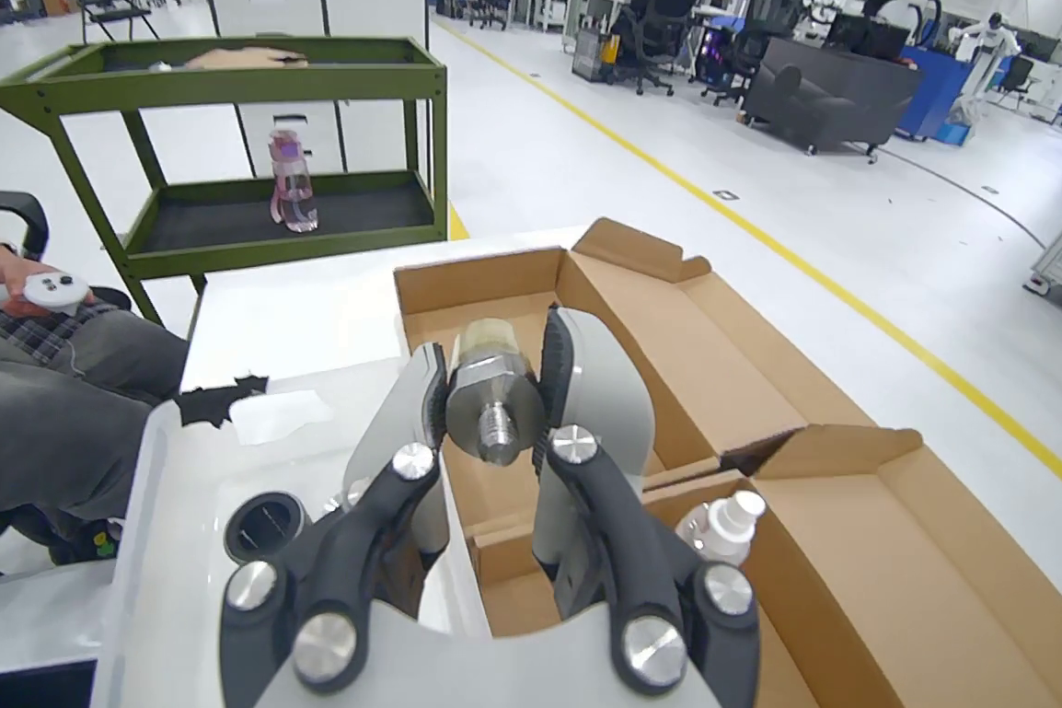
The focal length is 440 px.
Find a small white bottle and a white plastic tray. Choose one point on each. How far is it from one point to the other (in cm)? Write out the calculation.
Small white bottle: at (721, 524), depth ~ 24.9 cm
White plastic tray: at (132, 520), depth ~ 26.1 cm
Gap in the image plane ~ 35.6 cm
Depth gap = 26.1 - 24.9 = 1.2 cm
Total distance = sqrt(gap in the image plane**2 + depth gap**2) = sqrt(35.6**2 + 1.2**2) = 35.6 cm
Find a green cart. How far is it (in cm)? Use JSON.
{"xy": [213, 75], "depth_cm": 69.1}
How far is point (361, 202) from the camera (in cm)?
114.2
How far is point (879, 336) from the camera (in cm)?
155.0
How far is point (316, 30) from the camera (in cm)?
160.0
